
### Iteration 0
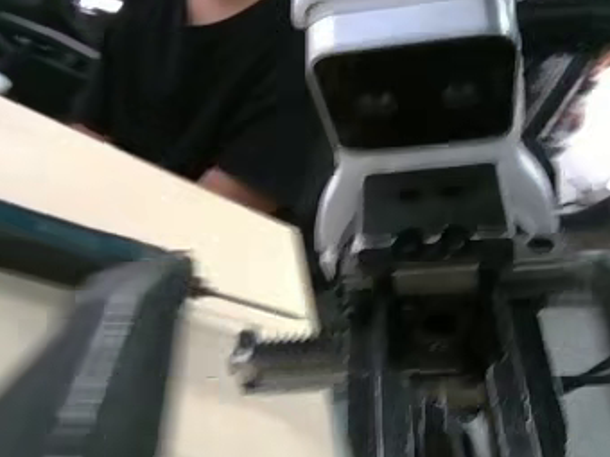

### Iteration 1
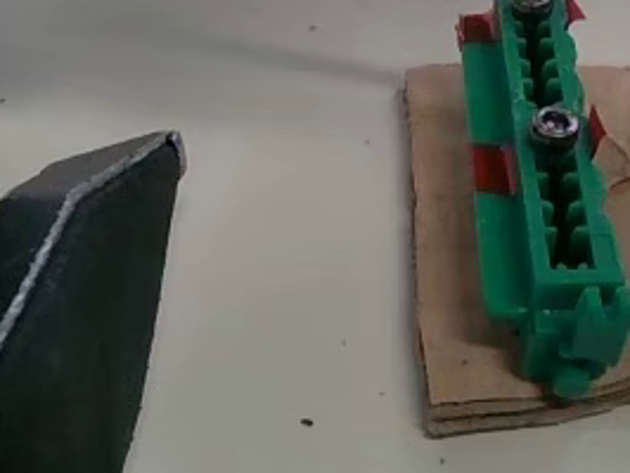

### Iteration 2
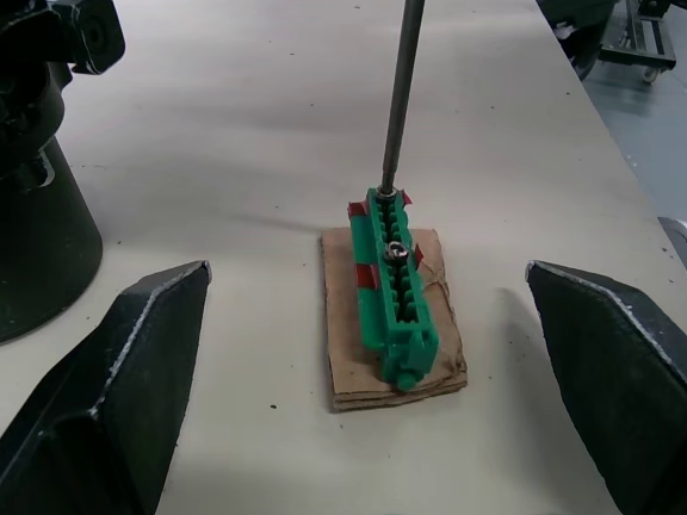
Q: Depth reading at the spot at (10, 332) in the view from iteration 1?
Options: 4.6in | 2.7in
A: 2.7in
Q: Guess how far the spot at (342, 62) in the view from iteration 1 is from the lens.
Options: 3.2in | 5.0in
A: 5.0in
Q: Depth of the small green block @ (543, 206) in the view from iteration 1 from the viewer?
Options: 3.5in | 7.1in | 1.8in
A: 3.5in
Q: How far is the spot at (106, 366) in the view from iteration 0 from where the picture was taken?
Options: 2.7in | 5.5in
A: 2.7in
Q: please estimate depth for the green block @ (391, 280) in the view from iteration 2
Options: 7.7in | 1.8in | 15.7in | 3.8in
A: 3.8in
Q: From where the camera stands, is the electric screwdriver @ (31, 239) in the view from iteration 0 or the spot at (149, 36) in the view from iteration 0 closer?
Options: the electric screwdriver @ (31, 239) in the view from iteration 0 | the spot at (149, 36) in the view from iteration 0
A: the electric screwdriver @ (31, 239) in the view from iteration 0
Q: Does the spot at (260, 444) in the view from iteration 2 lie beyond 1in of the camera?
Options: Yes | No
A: Yes
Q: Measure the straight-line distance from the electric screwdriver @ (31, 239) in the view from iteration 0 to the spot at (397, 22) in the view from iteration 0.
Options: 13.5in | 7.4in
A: 13.5in
